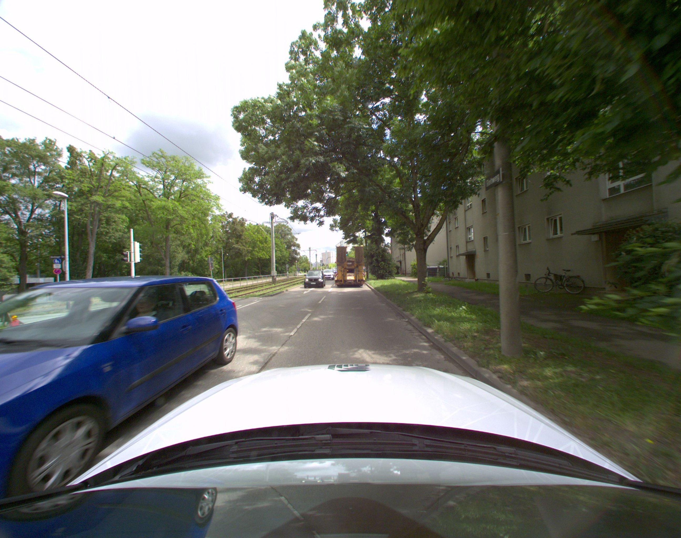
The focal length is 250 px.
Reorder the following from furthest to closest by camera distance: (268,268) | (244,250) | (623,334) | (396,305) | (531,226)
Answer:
(268,268) > (244,250) > (531,226) > (396,305) > (623,334)

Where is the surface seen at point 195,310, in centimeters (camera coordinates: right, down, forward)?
(-199, 57, 338)

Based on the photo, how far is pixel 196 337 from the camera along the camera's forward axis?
129 inches

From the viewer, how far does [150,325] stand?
269 centimetres

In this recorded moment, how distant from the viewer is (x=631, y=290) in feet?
5.90

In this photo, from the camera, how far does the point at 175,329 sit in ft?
9.73

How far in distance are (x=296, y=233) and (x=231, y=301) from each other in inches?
1008

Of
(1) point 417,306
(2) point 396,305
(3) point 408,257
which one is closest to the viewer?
(1) point 417,306

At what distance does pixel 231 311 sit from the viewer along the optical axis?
436 cm

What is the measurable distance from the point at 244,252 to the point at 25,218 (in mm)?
24505

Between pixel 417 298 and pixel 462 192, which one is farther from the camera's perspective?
pixel 417 298

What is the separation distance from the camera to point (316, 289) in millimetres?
19871

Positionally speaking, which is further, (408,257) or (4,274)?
(408,257)

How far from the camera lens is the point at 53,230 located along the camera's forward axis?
2531 centimetres

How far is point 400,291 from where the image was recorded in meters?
13.2

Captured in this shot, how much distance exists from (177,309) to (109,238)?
1357 inches

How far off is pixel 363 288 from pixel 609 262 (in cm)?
1825

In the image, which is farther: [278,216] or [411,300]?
[278,216]

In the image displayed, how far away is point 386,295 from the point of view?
12.8 metres

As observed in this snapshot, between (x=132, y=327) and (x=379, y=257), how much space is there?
27478 millimetres

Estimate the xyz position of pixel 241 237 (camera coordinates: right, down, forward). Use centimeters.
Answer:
(-1801, -503, 4401)

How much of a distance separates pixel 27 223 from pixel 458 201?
40031mm

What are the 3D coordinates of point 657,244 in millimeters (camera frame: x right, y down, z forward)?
(2162, -156, 1766)
